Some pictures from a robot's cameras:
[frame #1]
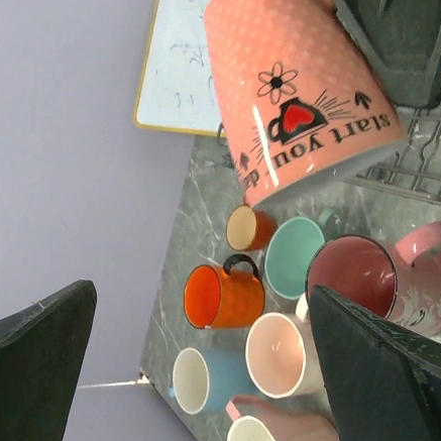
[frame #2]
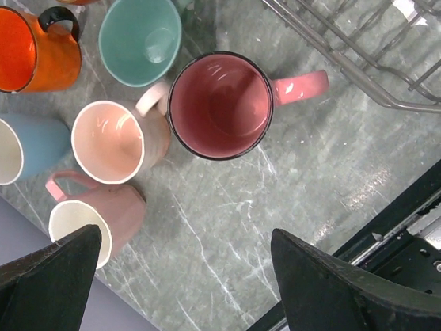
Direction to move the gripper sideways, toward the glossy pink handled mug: left.
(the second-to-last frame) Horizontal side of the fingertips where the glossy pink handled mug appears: right
